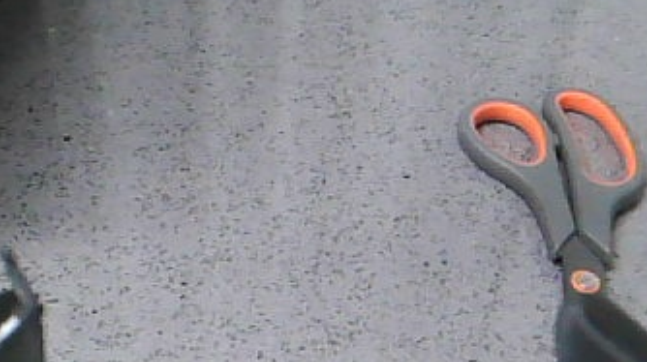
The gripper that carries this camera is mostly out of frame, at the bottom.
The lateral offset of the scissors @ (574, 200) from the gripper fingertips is 0.11 m right.
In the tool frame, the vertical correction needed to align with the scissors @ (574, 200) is 0.11 m down.
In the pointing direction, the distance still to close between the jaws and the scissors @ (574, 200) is 0.25 m.
